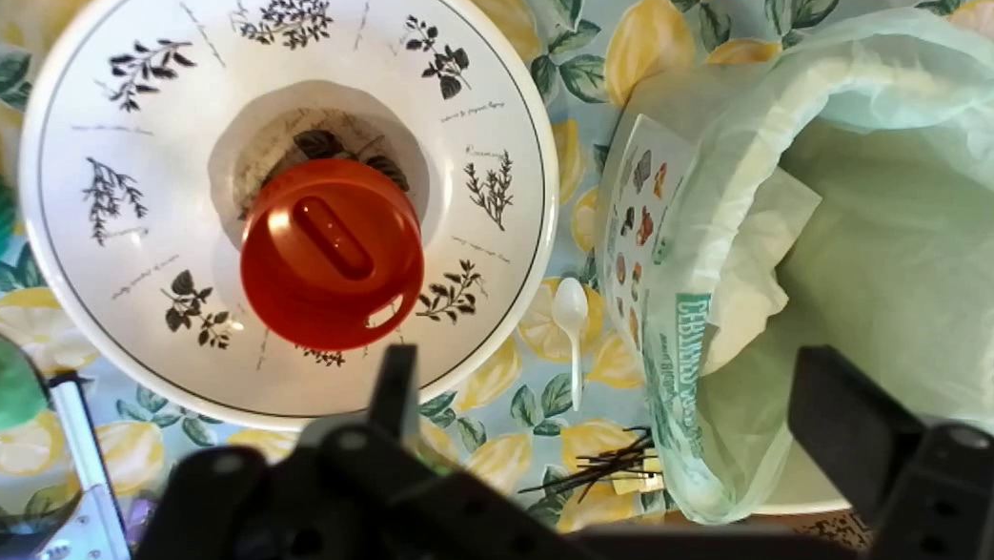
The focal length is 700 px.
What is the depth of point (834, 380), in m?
0.14
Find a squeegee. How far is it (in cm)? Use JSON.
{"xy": [87, 480], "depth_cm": 56.5}
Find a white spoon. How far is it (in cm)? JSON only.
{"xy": [571, 318], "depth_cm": 59.0}
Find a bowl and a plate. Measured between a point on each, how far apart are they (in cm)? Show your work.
Bowl: at (331, 260), depth ≈ 51.0 cm
Plate: at (477, 61), depth ≈ 44.4 cm
Offset across the image ≈ 16.4 cm
Depth offset = 51.0 − 44.4 = 6.6 cm
Total distance = √(offset across the image² + depth offset²) = √(16.4² + 6.6²) = 17.7 cm
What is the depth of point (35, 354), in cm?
52.4
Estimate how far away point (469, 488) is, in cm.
9.5
